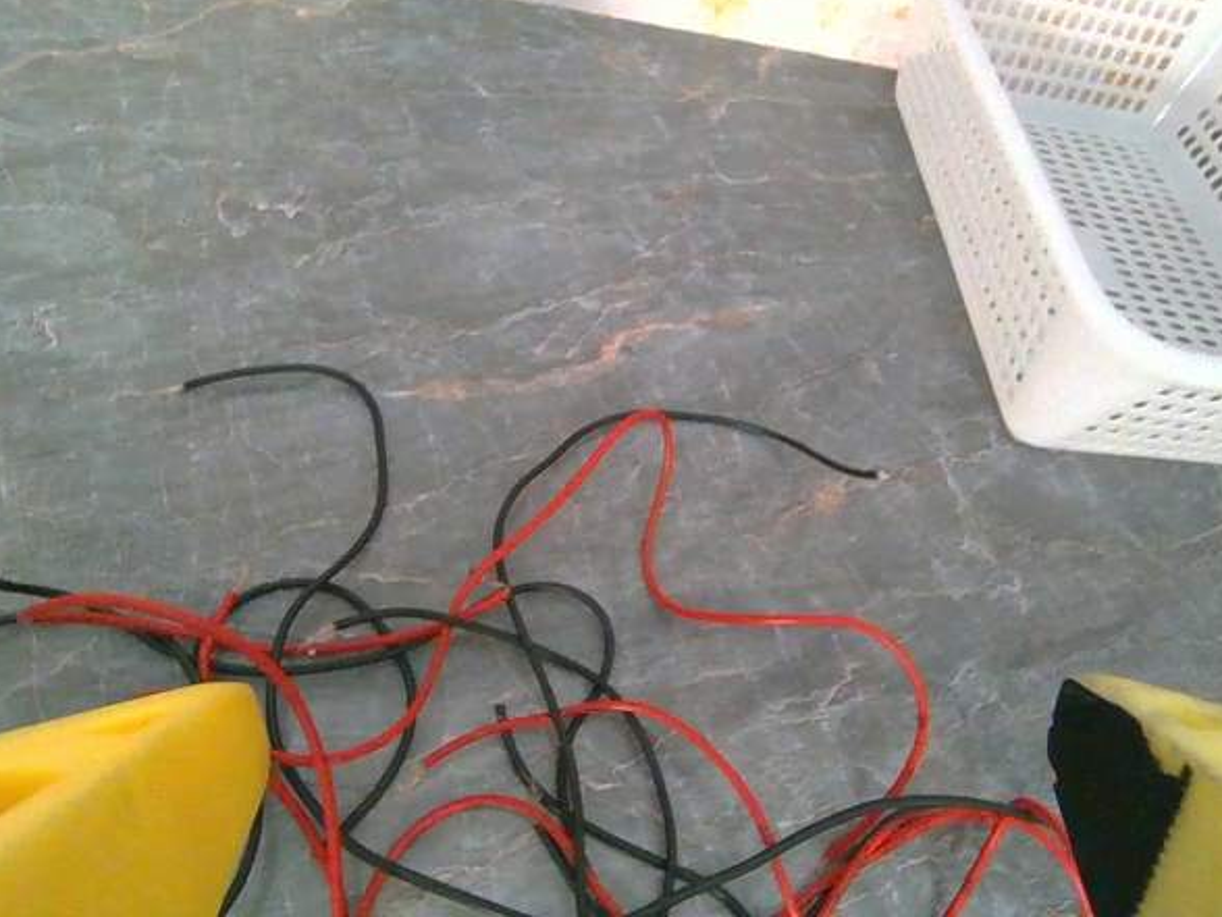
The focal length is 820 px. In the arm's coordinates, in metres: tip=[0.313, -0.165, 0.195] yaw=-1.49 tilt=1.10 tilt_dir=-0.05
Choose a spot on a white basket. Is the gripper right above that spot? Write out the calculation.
White basket: pixel (1025, 312)
Spot straight below the gripper: (509, 900)
Gap right in the image: about 0.191 m
Gap up in the image: about 0.211 m
Image right, in the arm's axes = (cos(yaw), sin(yaw)) = (cos(-1.49), sin(-1.49)) = (0.081, -0.997)
Image up, in the arm's axes = (-sin(yaw), cos(yaw)) = (0.997, 0.081)
Move = gap right * image right + gap up * image up = 0.191 * (0.081, -0.997) + 0.211 * (0.997, 0.081) = (0.226, -0.173) m
New position = tip + move = (0.313, -0.165) + (0.226, -0.173) = (0.539, -0.338) m
Distance to move = sqrt(0.226^2 + (-0.173)^2) = 0.285 m
Lined up (within 0.02 m)? 0.285 >= 0.02, so no
